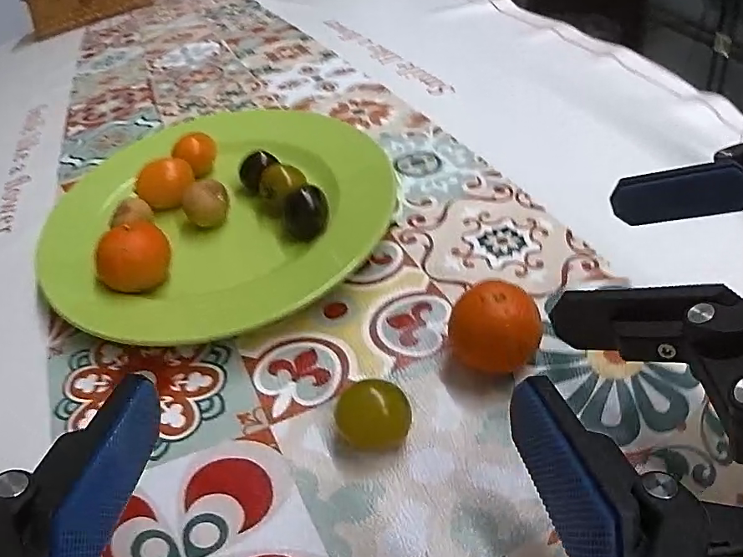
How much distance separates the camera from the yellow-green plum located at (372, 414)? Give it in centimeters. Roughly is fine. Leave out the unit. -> 18
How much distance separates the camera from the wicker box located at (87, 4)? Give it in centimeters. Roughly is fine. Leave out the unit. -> 83
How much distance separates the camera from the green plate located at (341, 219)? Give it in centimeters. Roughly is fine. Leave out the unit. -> 28
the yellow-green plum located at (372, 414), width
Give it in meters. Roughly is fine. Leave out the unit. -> 0.03
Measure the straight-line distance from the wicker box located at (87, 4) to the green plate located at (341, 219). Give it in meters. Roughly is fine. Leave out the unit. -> 0.86
